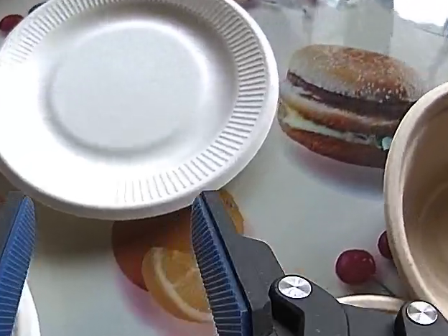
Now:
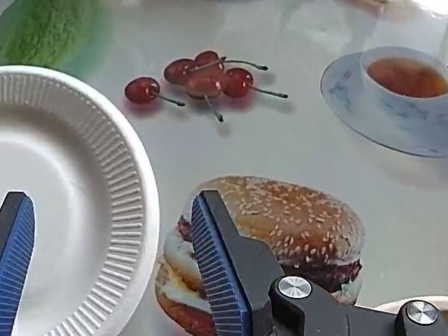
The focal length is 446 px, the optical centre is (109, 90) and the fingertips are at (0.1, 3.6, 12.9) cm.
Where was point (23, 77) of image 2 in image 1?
out of view
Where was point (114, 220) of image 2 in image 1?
[241, 79]
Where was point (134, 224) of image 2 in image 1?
[258, 80]
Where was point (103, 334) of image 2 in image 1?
[231, 165]
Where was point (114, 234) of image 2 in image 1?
[241, 89]
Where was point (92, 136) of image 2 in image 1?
[217, 19]
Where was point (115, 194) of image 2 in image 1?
[240, 59]
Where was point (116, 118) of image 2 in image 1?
[235, 6]
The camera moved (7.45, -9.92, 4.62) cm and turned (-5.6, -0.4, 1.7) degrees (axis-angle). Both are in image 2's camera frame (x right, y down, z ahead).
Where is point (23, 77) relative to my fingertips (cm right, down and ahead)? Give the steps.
In image 1: out of view, so can't triangulate
Estimated depth ≈ 24.8 cm
Right of the camera = (x − centre x) × depth / focal length = (23 − 109) × 24.8 / 446 = -4.8 cm
Down from the camera = (y − centre y) × depth / focal length = (77 − 90) × 24.8 / 446 = -0.7 cm
Offset = (right, down, depth) − fingertips = (-4.8, -0.7, 24.8) − (0.1, 3.6, 12.9) = (-4.9, -4.3, 11.9) cm
Is that point where the fingertips would close? no
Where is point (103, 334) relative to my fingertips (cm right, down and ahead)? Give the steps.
In image 1: (231, 165)
Lens distortion: too large to triangulate
Estimated depth ≈ 17.1 cm
Right of the camera ≈ -0.3 cm
Down from the camera ≈ 10.4 cm
Offset = (right, down, depth) − fingertips = (-0.3, 10.4, 17.1) − (0.1, 3.6, 12.9) = (-0.4, 6.8, 4.2) cm
Is that point where the fingertips would close? no
